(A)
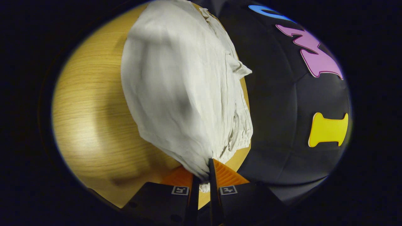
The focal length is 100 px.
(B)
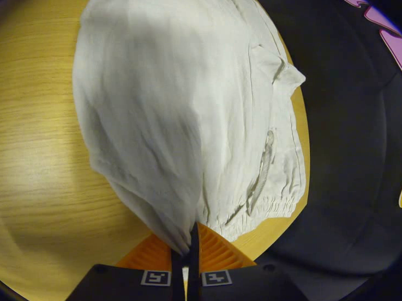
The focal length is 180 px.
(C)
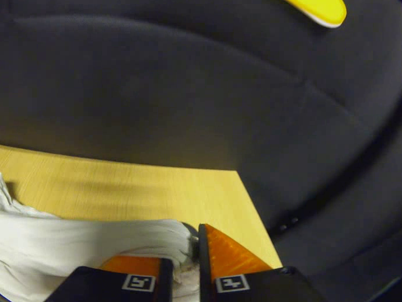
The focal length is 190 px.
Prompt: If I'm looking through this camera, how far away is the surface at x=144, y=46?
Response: Approx. 0.19 m

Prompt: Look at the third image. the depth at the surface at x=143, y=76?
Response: Approx. 0.22 m

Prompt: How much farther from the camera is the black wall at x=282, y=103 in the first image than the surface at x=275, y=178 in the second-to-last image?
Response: 0.10 m

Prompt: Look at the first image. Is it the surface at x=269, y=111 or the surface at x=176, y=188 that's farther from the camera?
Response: The surface at x=269, y=111

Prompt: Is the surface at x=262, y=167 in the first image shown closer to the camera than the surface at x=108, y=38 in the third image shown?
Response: No

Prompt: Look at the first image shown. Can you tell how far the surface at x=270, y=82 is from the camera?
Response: Approx. 0.36 m

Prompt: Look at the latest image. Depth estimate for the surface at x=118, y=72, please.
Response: Approx. 0.21 m

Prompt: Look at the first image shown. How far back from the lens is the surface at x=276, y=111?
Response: Approx. 0.37 m

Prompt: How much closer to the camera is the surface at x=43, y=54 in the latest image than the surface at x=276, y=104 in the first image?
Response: 0.21 m

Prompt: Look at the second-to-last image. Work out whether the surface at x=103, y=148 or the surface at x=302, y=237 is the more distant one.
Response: The surface at x=302, y=237

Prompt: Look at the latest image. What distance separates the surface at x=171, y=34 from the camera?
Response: Approx. 0.19 m

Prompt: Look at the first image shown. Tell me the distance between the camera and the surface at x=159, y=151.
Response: Approx. 0.09 m

